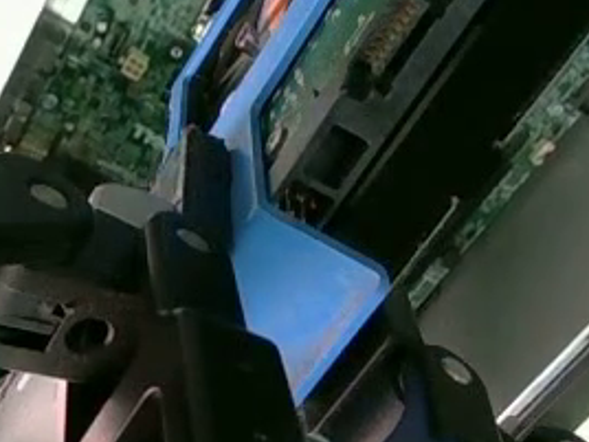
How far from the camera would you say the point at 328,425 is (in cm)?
13.3

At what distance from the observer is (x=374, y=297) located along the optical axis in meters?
0.132

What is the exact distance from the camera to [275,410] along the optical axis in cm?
8.9

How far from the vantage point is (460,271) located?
0.496 m

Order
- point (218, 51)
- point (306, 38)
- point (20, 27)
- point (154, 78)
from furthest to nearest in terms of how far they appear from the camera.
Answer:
point (154, 78), point (20, 27), point (218, 51), point (306, 38)

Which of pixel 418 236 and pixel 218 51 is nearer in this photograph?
pixel 418 236

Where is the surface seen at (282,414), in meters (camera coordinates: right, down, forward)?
(-0.001, 0.020, 0.089)

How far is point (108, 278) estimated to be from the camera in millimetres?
106

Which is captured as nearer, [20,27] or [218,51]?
[218,51]

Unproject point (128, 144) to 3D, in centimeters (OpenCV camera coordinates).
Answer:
(-8.7, -4.0, 45.5)

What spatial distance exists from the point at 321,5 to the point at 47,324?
7.8cm

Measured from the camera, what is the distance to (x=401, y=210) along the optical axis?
0.135 metres

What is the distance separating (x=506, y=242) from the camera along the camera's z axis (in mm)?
468

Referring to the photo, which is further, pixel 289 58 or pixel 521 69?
pixel 289 58

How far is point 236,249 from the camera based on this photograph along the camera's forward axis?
0.421ft

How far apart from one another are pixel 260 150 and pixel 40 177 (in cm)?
4.6

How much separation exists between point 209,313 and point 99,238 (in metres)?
0.023

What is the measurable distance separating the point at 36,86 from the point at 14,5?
163 millimetres

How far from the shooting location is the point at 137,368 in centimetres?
9.8

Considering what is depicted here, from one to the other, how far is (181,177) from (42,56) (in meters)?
0.321

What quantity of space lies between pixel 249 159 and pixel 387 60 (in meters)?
0.028

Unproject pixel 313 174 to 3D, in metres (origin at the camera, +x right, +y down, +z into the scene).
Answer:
(0.003, -0.007, 0.134)

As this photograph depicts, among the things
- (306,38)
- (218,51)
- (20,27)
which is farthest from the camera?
(20,27)
